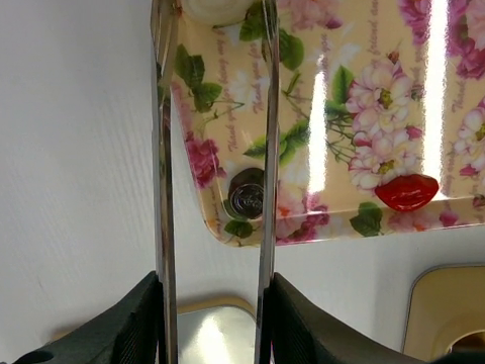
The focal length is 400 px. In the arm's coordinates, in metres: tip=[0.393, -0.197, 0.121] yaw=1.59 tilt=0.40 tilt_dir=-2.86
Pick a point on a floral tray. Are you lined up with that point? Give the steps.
Floral tray: at (405, 82)
Where the gripper would land: (232, 192)
Error right in the picture: about 0.086 m
Error up in the picture: about 0.060 m
Picture right, in the arm's axes = (cos(yaw), sin(yaw)) = (cos(1.59), sin(1.59)) = (-0.019, 1.000)
Picture up, in the arm's axes = (-sin(yaw), cos(yaw)) = (-1.000, -0.019)
Move = error right * picture right + error up * picture up = 0.086 * (-0.019, 1.000) + 0.060 * (-1.000, -0.019) = (-0.062, 0.085) m
Target = tip + move = (0.393, -0.197) + (-0.062, 0.085) = (0.331, -0.112) m
Distance to move = sqrt((-0.062)^2 + 0.085^2) = 0.105 m
Lined up (within 0.02 m)? 0.105 >= 0.02, so no
